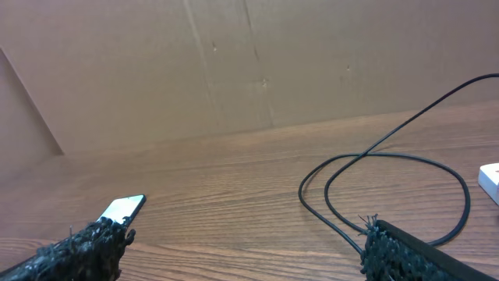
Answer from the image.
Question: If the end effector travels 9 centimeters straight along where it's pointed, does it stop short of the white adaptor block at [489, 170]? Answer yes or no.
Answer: yes

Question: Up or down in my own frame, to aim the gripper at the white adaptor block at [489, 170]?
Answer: down

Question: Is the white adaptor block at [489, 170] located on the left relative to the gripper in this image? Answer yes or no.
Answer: no

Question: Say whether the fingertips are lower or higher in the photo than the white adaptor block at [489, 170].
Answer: lower

